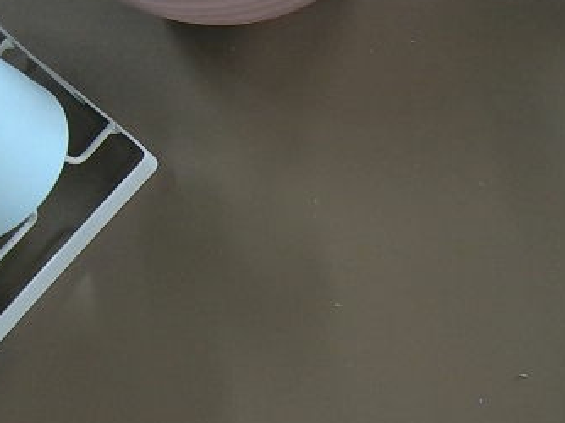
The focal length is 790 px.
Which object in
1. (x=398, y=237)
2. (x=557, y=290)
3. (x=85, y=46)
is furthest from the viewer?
(x=85, y=46)

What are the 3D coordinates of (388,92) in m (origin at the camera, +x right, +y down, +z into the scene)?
(0.052, -0.059, 0.388)

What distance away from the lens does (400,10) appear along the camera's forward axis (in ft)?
1.307

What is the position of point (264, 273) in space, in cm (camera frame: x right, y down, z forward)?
(-0.8, 2.9, 37.5)

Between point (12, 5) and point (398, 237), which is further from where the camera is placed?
point (12, 5)

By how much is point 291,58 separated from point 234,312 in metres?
0.131

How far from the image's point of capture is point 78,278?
395 mm

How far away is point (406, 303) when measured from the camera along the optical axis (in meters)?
0.357

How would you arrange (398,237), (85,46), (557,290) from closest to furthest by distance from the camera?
1. (557,290)
2. (398,237)
3. (85,46)

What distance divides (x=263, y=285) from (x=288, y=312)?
0.018 meters

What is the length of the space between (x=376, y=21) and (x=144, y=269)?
168 millimetres

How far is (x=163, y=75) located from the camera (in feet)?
1.366

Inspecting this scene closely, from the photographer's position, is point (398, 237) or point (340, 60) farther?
point (340, 60)

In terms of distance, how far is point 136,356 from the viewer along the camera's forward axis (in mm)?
377

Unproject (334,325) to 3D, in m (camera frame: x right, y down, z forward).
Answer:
(0.024, 0.053, 0.361)

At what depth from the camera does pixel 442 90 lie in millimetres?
382

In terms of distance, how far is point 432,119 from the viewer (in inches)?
14.91

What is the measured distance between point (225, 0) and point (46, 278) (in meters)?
0.160

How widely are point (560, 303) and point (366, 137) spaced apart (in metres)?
0.122

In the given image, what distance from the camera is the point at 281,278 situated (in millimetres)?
373

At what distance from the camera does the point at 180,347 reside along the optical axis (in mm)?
374

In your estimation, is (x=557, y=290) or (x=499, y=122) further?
(x=499, y=122)

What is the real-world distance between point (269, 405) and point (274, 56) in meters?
0.173
